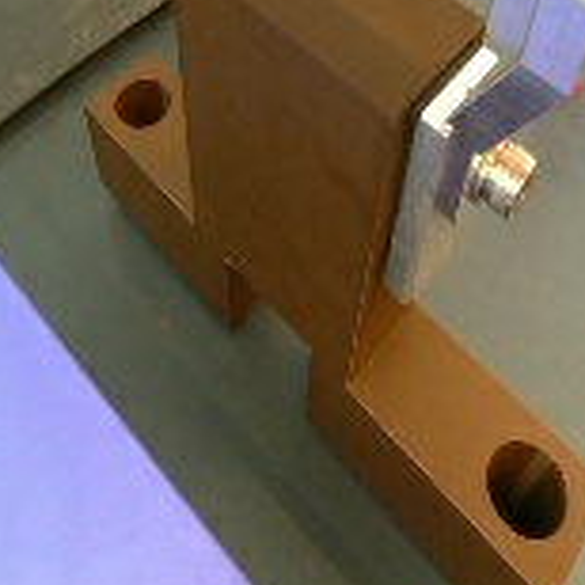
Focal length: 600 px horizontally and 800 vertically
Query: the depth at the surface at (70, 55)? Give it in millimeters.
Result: 256
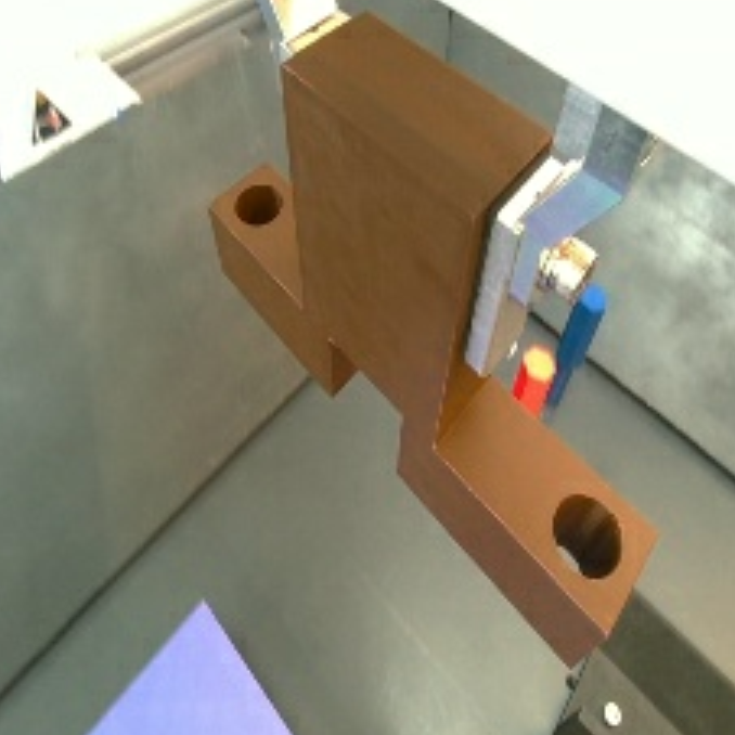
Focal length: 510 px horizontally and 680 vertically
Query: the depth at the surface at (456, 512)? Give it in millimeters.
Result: 175
